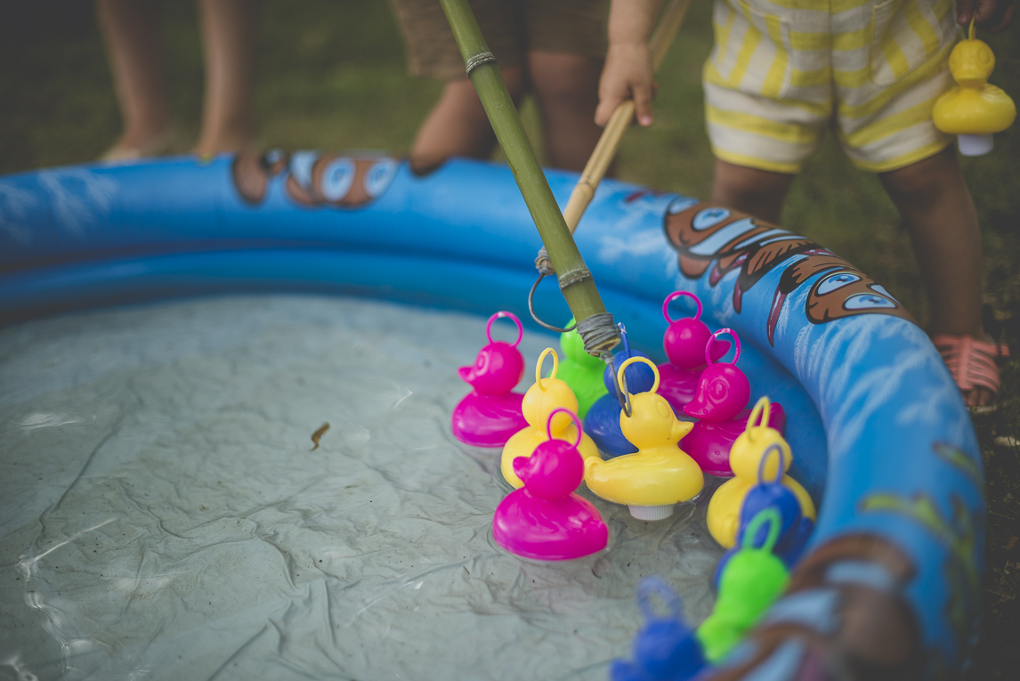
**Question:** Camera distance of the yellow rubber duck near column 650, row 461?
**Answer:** 93.6 cm

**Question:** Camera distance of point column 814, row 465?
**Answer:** 92.0 cm

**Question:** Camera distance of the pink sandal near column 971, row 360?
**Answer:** 110.9 cm

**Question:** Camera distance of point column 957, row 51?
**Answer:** 104.3 cm

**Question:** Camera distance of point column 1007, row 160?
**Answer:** 159.6 cm

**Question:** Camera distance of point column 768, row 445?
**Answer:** 85.1 cm

